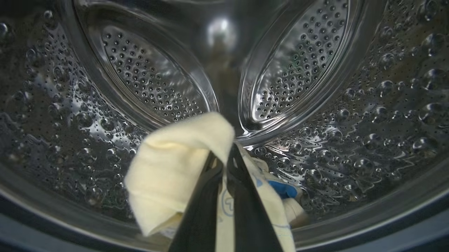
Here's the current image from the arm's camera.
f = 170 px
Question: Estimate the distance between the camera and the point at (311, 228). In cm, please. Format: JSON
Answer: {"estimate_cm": 17.4}

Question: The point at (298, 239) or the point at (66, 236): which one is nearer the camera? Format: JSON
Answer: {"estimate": "point at (66, 236)"}

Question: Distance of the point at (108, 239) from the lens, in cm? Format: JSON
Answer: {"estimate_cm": 14.7}

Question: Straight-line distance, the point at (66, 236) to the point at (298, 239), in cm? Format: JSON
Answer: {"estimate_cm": 20.5}

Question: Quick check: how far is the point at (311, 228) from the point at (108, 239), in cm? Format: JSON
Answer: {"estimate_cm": 19.5}

